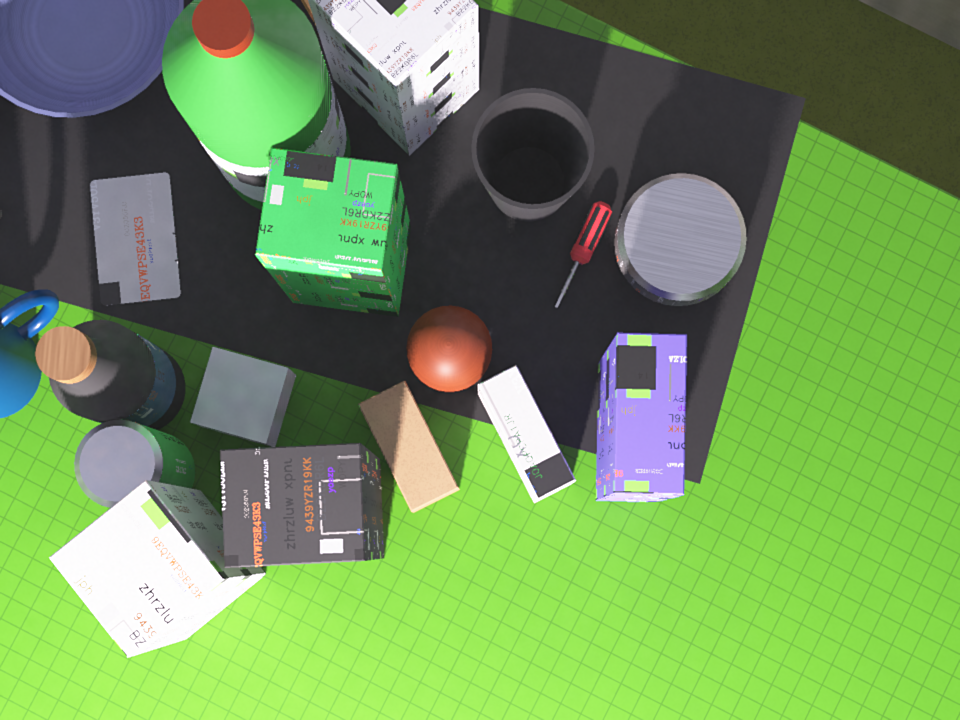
- What's the 3D distance the box located at (154, 566) to the cup located at (532, 152)?
1. 0.88 m
2. 0.40 m
3. 1.30 m
4. 0.60 m
- 2
- Along the viewing direction, how far away is the box located at (154, 566)?
1. 0.65 m
2. 1.60 m
3. 1.02 m
4. 2.51 m
- 3
- What's the range from the camera to the mug located at (22, 349)?
1. 2.94 m
2. 1.87 m
3. 0.76 m
4. 1.19 m
- 4
- What distance separates the surface at (466, 461) from the card located at (135, 239)?
1. 0.17 m
2. 0.27 m
- 2
- Report the depth value at the cup located at (532, 152).
1. 0.40 m
2. 0.23 m
3. 1.25 m
4. 0.71 m
- 3
- So how far is the surface at (131, 477) from the mug located at (22, 349)?
1. 0.57 m
2. 0.08 m
3. 0.29 m
4. 0.15 m
- 4
